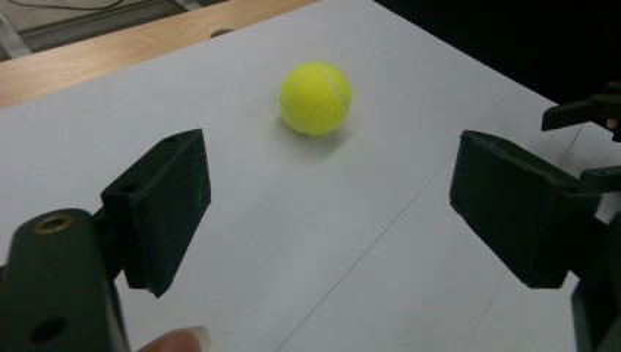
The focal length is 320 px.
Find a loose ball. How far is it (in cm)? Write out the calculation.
Pixel: (315, 97)
Edges: (314, 62), (314, 135)
Size in the image = 135 − 62 = 73 px
Real size ≈ 6.4 cm
Depth = focal length × real size / size in the image = 320 × 6.4 / 73 = 28.1 cm
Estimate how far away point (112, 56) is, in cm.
37.0
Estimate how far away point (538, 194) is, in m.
0.072
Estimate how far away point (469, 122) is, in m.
0.371
